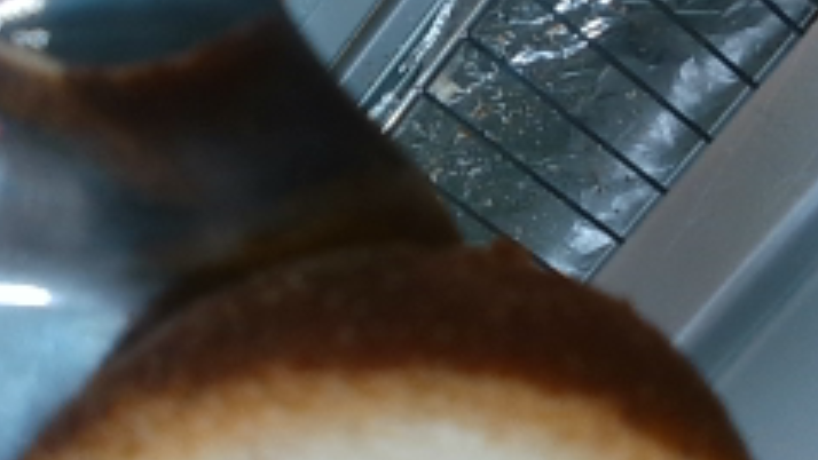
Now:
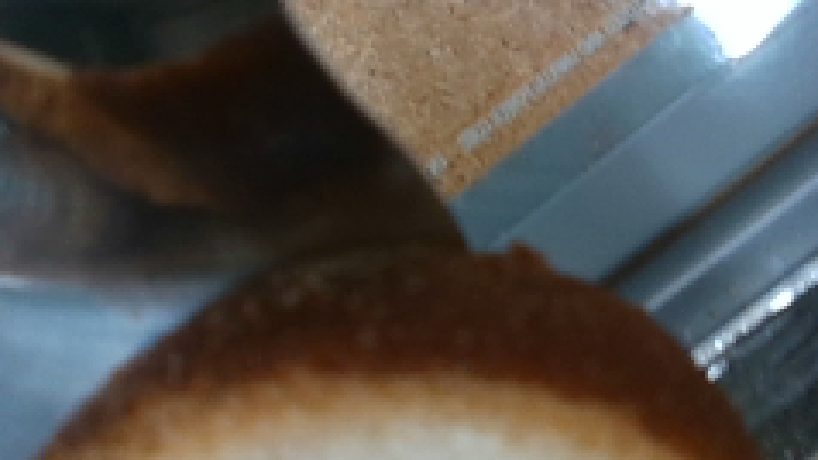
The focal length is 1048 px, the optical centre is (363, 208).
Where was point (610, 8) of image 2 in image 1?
out of view
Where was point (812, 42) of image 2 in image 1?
out of view
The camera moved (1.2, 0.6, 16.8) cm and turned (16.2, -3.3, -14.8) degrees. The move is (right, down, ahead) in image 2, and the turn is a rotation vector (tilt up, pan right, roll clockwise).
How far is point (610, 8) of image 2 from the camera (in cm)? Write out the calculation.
In image 1: out of view, so can't triangulate
Depth by eye ≈ 22.0 cm
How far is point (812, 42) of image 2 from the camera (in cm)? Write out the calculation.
In image 1: out of view, so can't triangulate
Depth by eye ≈ 15.2 cm
